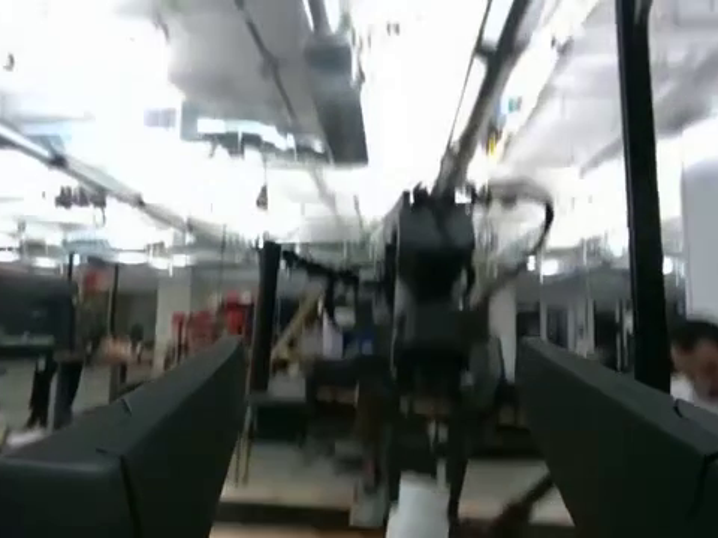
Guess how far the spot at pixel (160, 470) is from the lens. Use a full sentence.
The spot at pixel (160, 470) sits 0.06 m from the camera.
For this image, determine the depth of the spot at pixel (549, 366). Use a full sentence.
From where the picture was taken, the spot at pixel (549, 366) is about 0.09 m away.
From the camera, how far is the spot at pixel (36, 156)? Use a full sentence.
The spot at pixel (36, 156) is at a depth of 4.02 m.
